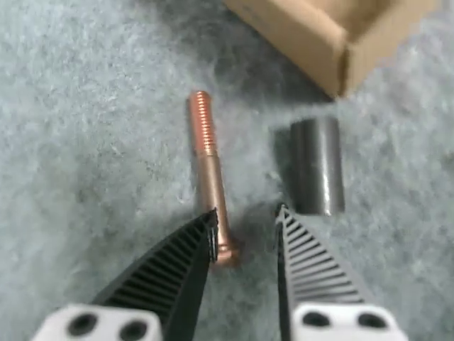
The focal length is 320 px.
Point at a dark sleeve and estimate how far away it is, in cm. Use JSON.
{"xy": [318, 167], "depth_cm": 11.7}
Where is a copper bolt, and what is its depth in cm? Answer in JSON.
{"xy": [207, 163], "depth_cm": 13.6}
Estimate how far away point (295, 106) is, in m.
0.134
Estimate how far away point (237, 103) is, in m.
0.141
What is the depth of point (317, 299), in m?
0.078
